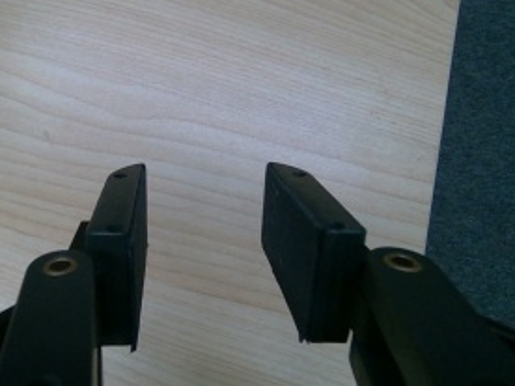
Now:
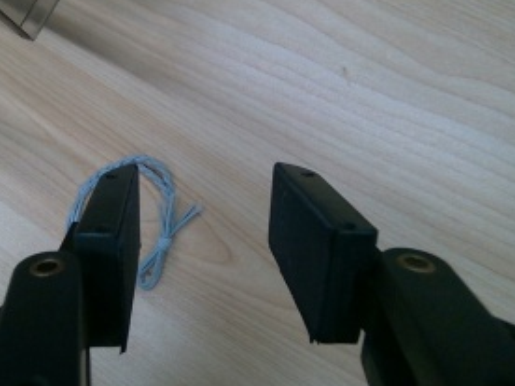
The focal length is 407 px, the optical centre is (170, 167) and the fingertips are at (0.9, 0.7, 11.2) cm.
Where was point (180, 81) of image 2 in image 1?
out of view
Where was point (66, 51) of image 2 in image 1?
out of view
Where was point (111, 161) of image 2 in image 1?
out of view
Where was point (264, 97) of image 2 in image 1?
out of view
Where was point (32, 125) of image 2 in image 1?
out of view
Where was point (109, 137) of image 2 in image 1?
out of view
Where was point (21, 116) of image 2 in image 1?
out of view
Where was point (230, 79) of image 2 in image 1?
out of view
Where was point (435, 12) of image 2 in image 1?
[120, 65]
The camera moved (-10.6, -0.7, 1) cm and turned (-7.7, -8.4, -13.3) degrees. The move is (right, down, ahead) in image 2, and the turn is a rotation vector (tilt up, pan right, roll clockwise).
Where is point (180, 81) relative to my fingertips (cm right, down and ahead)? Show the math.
Same point in image 1: out of view, so can't triangulate
Depth by eye ≈ 19.9 cm
Right of the camera = (x - centre x) × depth / focal length = (180 - 170) × 19.9 / 407 = 0.5 cm
Down from the camera = (y - centre y) × depth / focal length = (81 - 167) × 19.9 / 407 = -4.2 cm
Offset = (right, down, depth) - fingertips = (0.5, -4.2, 19.9) - (0.9, 0.7, 11.2) = (-0.4, -4.9, 8.7) cm
Would the fingertips close on that exact spot? no
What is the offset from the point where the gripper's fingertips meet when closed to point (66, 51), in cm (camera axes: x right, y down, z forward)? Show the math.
Same point in image 1: out of view, so can't triangulate
Depth by eye ≈ 20.8 cm
Right of the camera = (x - centre x) × depth / focal length = (66 - 170) × 20.8 / 407 = -5.3 cm
Down from the camera = (y - centre y) × depth / focal length = (51 - 167) × 20.8 / 407 = -5.9 cm
Offset = (right, down, depth) - fingertips = (-5.3, -5.9, 20.8) - (0.9, 0.7, 11.2) = (-6.2, -6.6, 9.6) cm
Would the fingertips close on that exact spot? no
